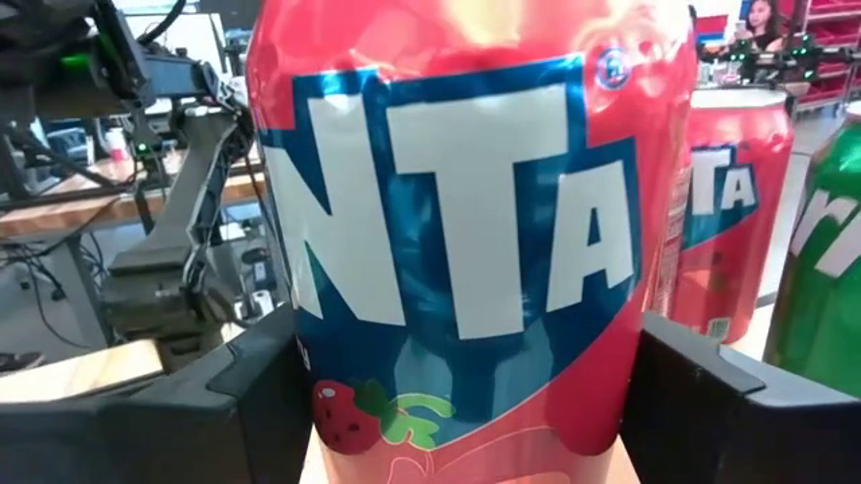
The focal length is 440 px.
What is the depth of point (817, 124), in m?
4.559
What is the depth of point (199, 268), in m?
0.384
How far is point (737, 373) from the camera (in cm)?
6.6
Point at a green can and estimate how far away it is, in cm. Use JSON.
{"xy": [814, 336], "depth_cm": 15.1}
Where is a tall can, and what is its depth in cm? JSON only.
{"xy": [471, 120], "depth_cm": 5.2}
